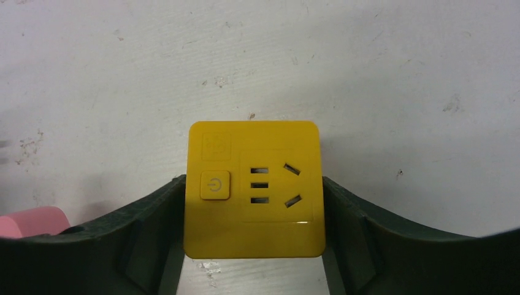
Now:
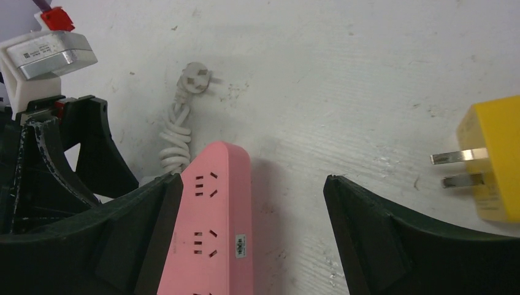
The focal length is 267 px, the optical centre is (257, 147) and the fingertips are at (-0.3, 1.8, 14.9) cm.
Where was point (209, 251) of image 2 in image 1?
out of view
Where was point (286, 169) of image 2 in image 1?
[121, 201]
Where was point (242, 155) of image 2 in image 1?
[50, 215]
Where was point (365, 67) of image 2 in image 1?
[148, 66]
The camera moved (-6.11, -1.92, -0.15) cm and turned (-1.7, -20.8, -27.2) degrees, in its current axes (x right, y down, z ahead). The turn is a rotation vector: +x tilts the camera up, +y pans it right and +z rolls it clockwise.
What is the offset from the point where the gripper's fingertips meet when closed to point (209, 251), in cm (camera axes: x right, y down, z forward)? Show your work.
In image 1: out of view, so can't triangulate
Depth by eye ≈ 18.7 cm
Right of the camera = (x - centre x) · depth / focal length = (209 - 257) · 18.7 / 267 = -3.4 cm
Down from the camera = (y - centre y) · depth / focal length = (251 - 147) · 18.7 / 267 = 7.3 cm
Offset = (right, down, depth) - fingertips = (-3.4, 7.3, 18.7) - (-0.3, 1.8, 14.9) = (-3.1, 5.5, 3.8) cm
If I closed now, would that point be between the fingertips? no
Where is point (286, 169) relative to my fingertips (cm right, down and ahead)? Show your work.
In image 1: (121, 201)
Lens distortion: small
Without the rotation = (121, 201) rotated by (1.7, 20.8, 27.2) degrees = (219, 148)
Parallax in x = 219 - 286 = -67 px
Pixels from centre = 219 - 257 = -38 px
Depth = (focal length · move right - pixels from centre · move ahead) / parallax = (267 · (-6.11) - (-38) · (-0.15)) / (-67) = (-1631.37 - 5.7) / (-67) = -1637.07 / (-67) = 24.4 cm
Right of the camera = (x - centre x) · depth / focal length = (286 - 257) · 24.4 / 267 = 2.7 cm
Down from the camera = (y - centre y) · depth / focal length = (169 - 147) · 24.4 / 267 = 2.0 cm
Offset = (right, down, depth) - fingertips = (2.7, 2.0, 24.4) - (-0.3, 1.8, 14.9) = (3.0, 0.2, 9.5) cm
If I closed now, would that point be between the fingertips? no
